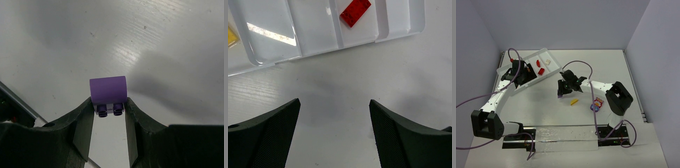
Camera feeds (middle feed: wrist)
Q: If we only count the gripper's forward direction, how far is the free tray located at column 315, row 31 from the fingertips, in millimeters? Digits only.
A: 165
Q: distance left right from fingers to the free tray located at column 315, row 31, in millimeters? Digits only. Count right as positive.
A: -42
